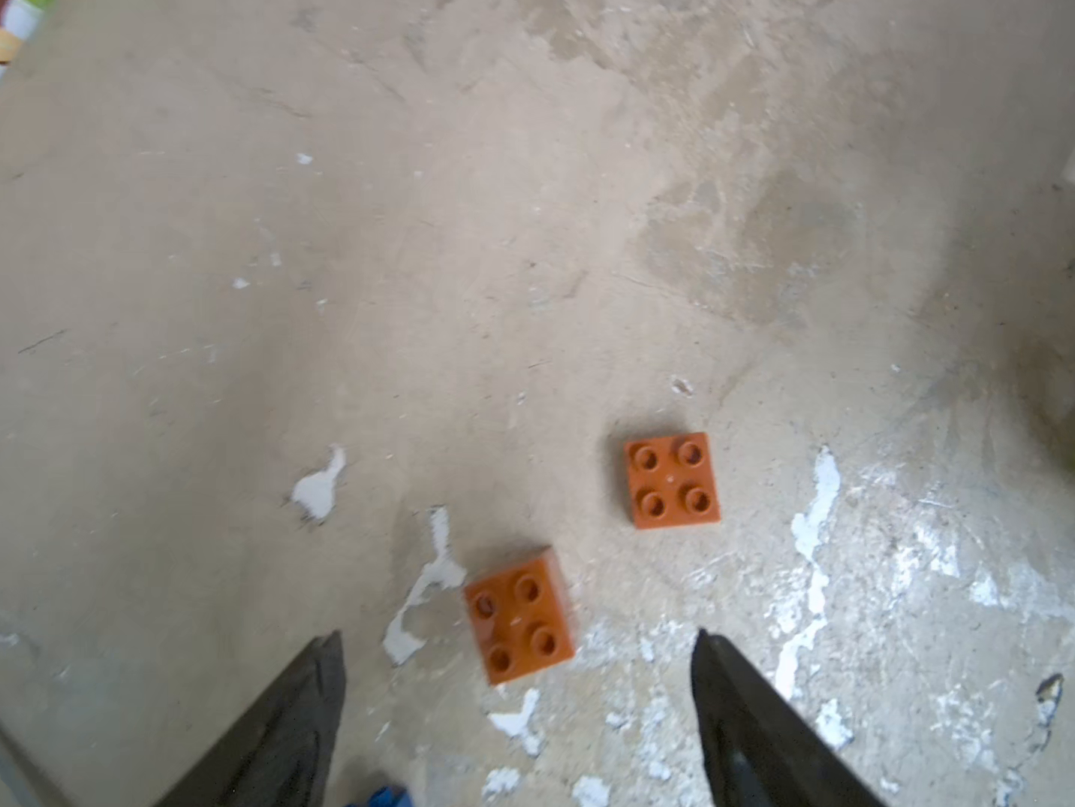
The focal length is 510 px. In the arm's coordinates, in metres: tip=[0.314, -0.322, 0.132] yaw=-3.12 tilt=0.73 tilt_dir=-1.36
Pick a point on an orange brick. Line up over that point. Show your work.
Orange brick: pixel (519, 616)
Where the gripper would land: (563, 599)
Error right in the image ~ -0.015 m
Error up in the image ~ -0.006 m
Image right, in the arm's axes = (cos(yaw), sin(yaw)) = (cos(-3.12), sin(-3.12)) = (-1.000, -0.022)
Image up, in the arm's axes = (-sin(yaw), cos(yaw)) = (0.022, -1.000)
Move = error right * image right + error up * image up = -0.015 * (-1.000, -0.022) + (-0.006) * (0.022, -1.000) = (0.015, 0.006) m
Goal = tip + move = (0.314, -0.322) + (0.015, 0.006) = (0.329, -0.316) m
Distance to move = sqrt(0.015**2 + 0.006**2) = 0.016 m
Lined up already (within 0.02 m)? 0.016 < 0.02, so yes
